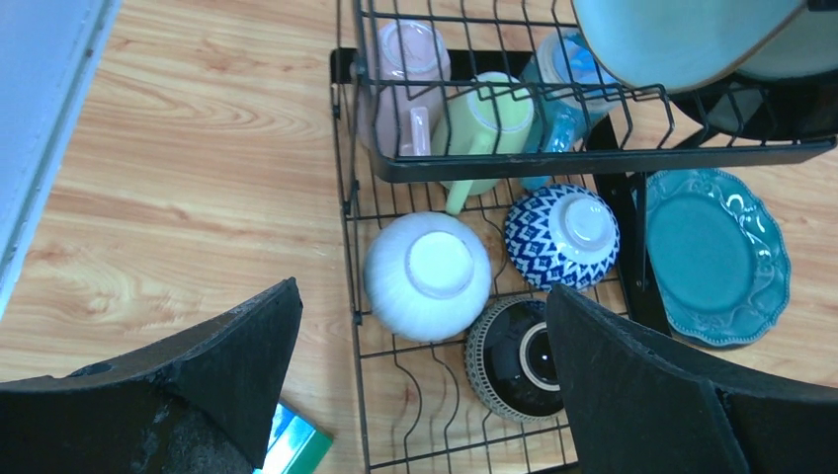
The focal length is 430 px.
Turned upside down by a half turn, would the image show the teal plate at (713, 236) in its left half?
Yes
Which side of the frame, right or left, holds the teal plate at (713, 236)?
Right
